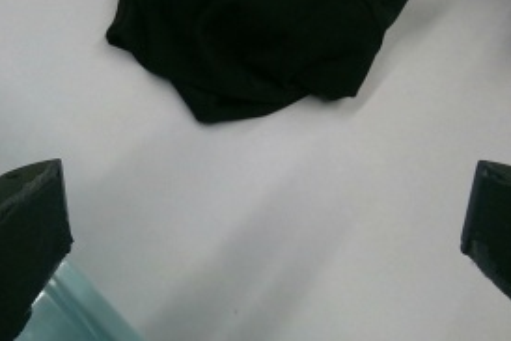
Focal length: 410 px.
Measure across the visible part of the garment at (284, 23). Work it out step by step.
Real size ~ 18.3 cm
Edges: (112, 23), (390, 23)
Apparent size = 390 - 112 = 278 px
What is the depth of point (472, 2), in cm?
34.5
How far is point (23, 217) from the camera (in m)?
0.072
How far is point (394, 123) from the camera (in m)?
0.269
